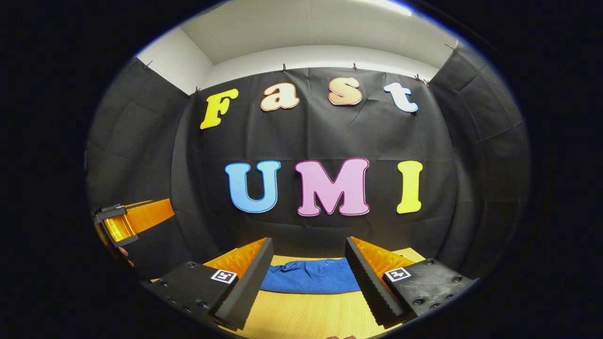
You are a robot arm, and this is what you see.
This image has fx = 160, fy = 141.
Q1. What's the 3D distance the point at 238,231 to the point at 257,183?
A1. Roughly 37.2 cm

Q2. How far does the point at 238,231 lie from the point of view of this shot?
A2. Roughly 79.3 cm

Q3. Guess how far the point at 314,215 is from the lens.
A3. Roughly 72.3 cm

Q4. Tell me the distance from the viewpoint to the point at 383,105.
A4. Roughly 71.4 cm

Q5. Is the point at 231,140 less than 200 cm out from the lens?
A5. Yep

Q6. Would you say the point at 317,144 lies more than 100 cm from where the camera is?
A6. Nope

